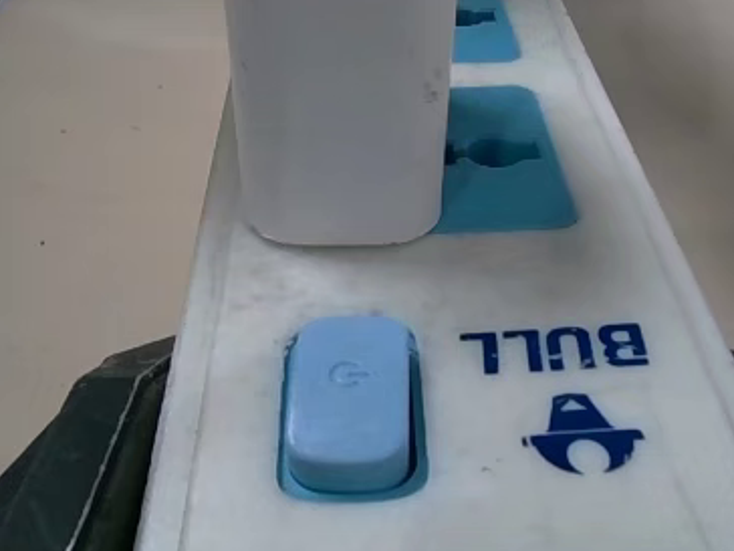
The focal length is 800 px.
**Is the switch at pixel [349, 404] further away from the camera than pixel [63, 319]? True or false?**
false

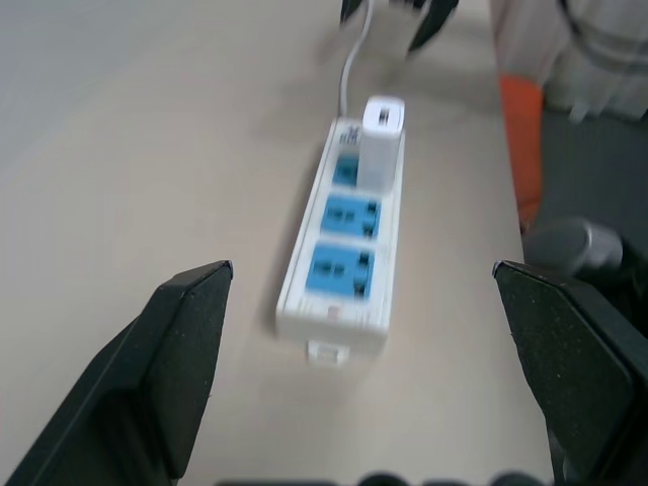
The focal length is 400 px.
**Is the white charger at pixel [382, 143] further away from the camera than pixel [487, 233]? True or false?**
false

